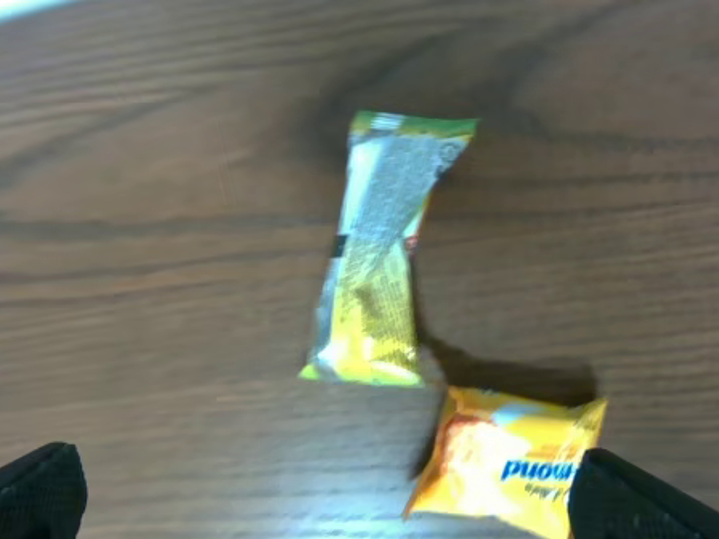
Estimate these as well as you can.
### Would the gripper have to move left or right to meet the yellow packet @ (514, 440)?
Right.

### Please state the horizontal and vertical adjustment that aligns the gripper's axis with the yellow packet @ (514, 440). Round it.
Right by 7 centimeters, down by 7 centimeters.

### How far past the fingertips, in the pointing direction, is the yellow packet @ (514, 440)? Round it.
Approx. 8 centimeters.

